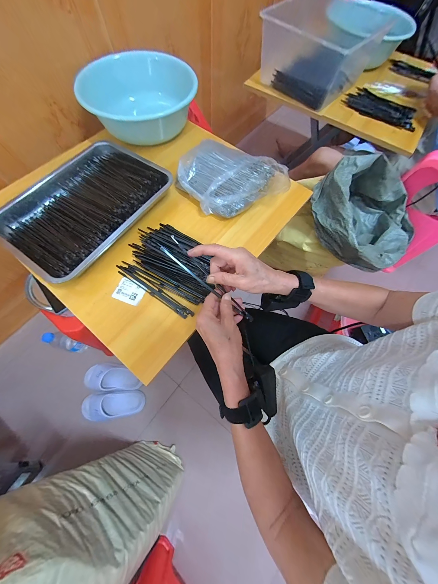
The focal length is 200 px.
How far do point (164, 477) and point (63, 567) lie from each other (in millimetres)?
357

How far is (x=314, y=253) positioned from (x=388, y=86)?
2.208 ft

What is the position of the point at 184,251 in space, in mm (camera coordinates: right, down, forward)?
(-73, -86, 416)

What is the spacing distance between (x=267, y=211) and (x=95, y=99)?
520mm

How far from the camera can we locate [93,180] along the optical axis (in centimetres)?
47.8

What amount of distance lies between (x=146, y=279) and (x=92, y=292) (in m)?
0.11

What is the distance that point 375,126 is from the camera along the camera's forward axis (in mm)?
617

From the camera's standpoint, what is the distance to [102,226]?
1.396ft

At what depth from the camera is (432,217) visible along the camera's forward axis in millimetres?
747

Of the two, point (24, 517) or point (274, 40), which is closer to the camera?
point (24, 517)

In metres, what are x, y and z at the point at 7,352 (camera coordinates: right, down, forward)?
(-0.899, 0.257, 0.836)

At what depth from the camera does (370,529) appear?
15.3 cm

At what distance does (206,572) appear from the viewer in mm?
614

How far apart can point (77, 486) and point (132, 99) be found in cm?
96.0

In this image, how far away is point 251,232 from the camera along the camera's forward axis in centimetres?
47.3

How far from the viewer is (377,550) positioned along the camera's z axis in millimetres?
143

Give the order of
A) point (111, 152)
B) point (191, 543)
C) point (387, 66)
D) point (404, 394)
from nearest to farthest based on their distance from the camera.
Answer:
point (404, 394), point (111, 152), point (191, 543), point (387, 66)

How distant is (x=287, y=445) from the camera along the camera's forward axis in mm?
328

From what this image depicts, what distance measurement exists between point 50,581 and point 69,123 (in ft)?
3.12

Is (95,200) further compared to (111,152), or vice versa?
(111,152)

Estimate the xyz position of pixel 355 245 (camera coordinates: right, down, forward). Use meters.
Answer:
(0.364, -0.123, 0.524)

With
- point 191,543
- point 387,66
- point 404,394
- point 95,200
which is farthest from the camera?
point 387,66
